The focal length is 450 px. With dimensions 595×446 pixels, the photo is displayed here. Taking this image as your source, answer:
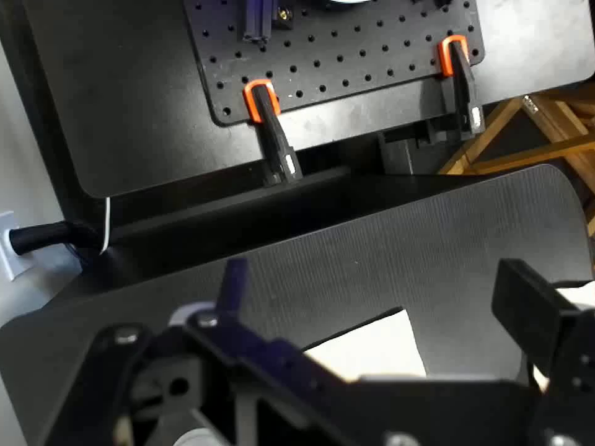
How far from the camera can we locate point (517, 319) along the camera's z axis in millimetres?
145

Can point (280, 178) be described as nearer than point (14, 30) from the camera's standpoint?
Yes

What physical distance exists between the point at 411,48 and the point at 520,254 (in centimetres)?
28.7

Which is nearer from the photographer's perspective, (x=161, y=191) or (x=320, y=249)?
(x=320, y=249)

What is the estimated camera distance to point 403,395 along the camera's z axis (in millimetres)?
92

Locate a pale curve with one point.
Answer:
(196, 437)

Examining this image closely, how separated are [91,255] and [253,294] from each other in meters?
0.688

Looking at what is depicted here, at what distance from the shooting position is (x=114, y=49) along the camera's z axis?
42.9 cm

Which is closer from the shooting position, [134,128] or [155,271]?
[134,128]

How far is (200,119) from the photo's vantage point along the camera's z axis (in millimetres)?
454

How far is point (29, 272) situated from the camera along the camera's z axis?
2.664ft

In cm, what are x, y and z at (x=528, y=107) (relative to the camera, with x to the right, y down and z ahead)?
(80.3, -40.3, 161.2)

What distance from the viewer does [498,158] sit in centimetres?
151.8

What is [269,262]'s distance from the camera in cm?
49.9

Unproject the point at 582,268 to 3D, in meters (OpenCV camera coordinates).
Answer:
(0.368, 0.059, 0.598)

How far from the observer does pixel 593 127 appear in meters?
1.587

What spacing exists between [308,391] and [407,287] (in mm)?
477

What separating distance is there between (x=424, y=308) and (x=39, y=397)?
16.97 inches
